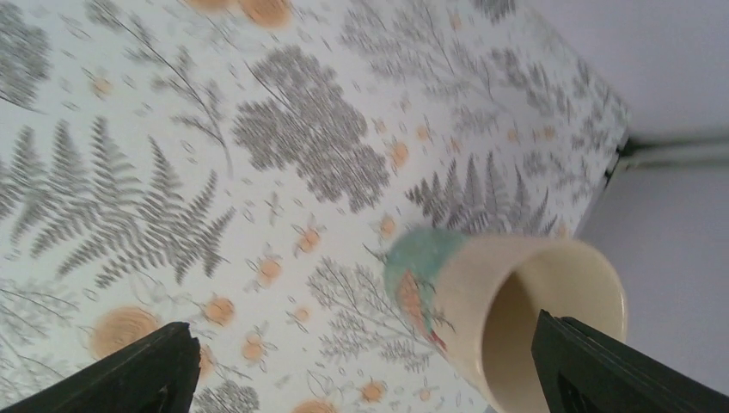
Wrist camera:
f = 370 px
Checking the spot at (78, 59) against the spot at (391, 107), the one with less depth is the spot at (78, 59).
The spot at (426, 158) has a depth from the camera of 0.300 m.
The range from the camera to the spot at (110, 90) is 0.226 m.
